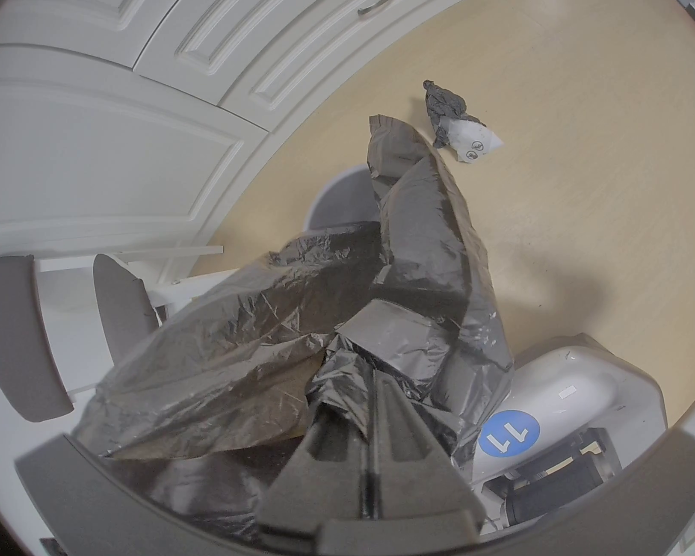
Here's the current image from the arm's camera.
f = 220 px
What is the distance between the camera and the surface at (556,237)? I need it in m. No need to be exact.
approx. 0.37 meters

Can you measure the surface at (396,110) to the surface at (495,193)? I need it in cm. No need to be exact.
approx. 31 centimeters

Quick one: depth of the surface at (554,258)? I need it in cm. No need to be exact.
approx. 38 centimeters

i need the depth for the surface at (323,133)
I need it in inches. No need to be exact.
approx. 21 inches

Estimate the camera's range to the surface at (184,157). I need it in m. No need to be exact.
approx. 0.39 meters

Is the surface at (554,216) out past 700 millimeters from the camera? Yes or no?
no

